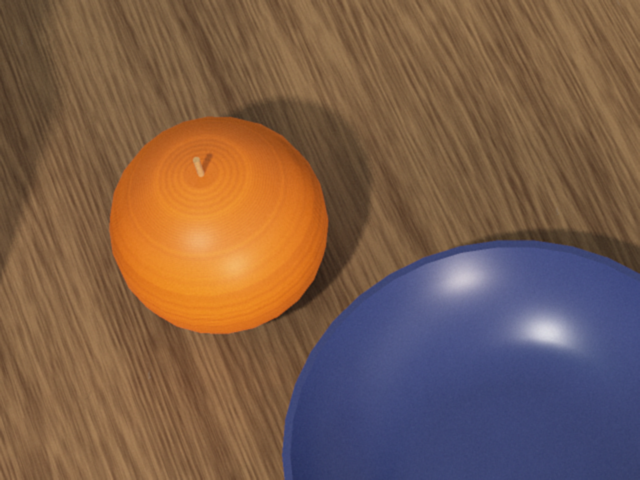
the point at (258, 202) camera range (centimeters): 84.2
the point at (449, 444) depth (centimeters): 85.8
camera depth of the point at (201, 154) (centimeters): 84.9
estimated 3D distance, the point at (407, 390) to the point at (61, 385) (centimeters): 13.8
